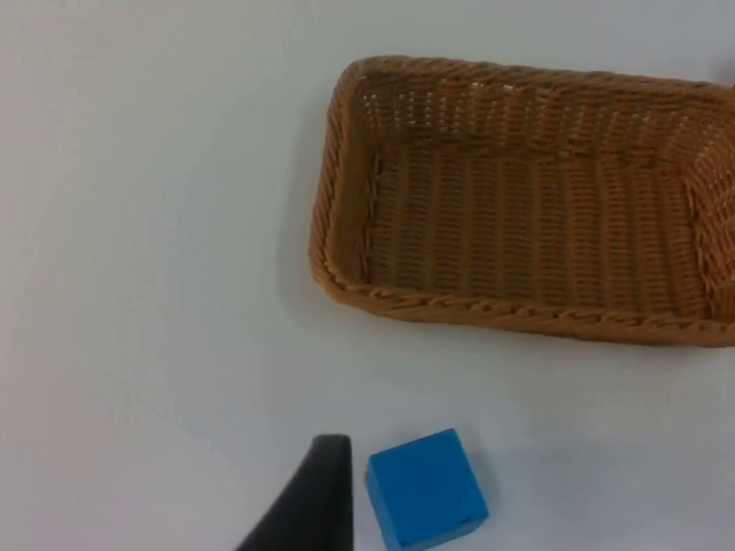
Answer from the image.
How far does the blue cube located at (424, 489) lie from the point of view of this shot (cm)? -> 36.4
depth of the basket located at (332, 218)
(Unit: cm) -> 42.2
camera distance: the spot at pixel (239, 369) less than the spot at pixel (648, 178)? Return a boolean. -> True
Depth to the spot at pixel (632, 122), please. (Unit: cm) -> 50.4
